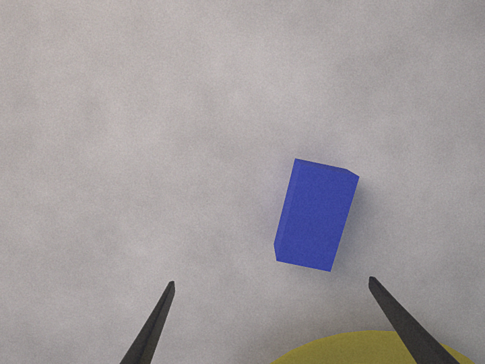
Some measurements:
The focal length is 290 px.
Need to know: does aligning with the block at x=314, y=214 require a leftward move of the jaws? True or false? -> False
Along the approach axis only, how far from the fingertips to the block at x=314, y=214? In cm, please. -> 4.6
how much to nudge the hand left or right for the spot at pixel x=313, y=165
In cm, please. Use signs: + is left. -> -2.8
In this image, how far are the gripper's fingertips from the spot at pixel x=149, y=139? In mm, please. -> 118
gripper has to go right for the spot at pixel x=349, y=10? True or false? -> True
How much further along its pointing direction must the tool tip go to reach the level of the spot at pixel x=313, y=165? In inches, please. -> 2.1
